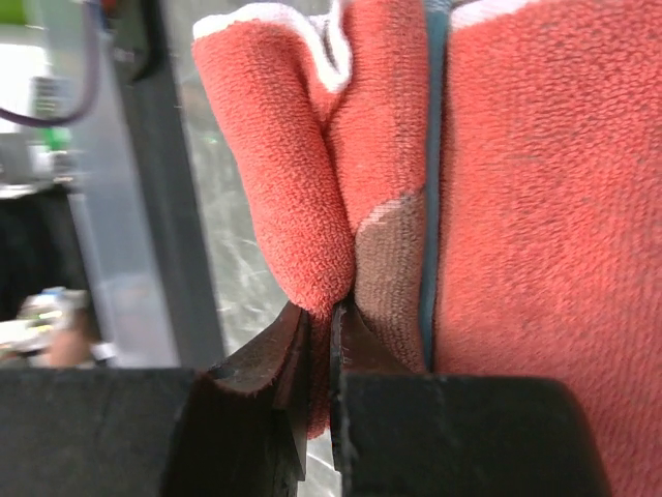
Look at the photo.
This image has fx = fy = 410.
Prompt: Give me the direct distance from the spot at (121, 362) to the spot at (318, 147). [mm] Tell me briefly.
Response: Looks like 656 mm.

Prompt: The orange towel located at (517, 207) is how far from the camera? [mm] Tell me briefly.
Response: It's roughly 92 mm from the lens.

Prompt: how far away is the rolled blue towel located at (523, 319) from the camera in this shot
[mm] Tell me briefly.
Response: There isn't a rolled blue towel in this view.

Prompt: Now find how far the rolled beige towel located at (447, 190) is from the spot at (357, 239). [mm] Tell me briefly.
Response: I don't see any rolled beige towel in this image.

